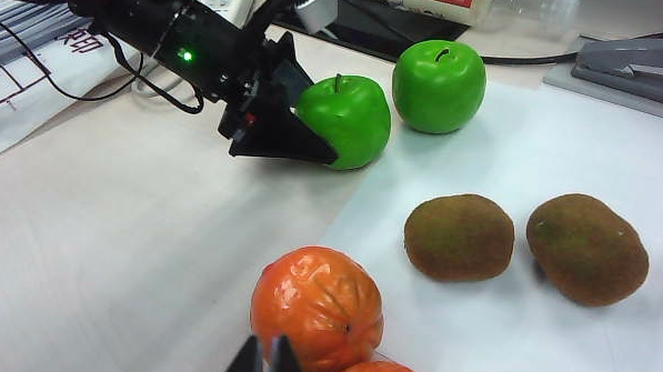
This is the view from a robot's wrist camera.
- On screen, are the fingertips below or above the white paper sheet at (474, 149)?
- below
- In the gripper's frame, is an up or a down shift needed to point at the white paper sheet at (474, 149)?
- down
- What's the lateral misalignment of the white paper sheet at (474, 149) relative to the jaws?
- right: 141 millimetres
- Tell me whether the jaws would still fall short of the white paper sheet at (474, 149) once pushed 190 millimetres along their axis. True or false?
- true
